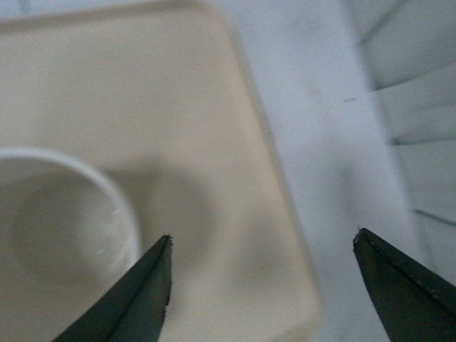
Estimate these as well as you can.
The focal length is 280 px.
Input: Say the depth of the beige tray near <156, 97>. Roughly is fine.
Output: Approximately 23 cm.
